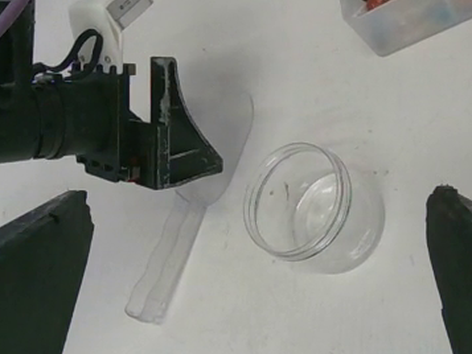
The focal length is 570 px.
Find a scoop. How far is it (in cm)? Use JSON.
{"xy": [224, 114], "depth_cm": 56.3}
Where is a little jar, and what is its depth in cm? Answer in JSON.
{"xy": [312, 200], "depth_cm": 45.9}
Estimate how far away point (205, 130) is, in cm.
57.0
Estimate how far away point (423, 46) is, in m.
0.452
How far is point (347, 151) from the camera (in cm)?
45.8
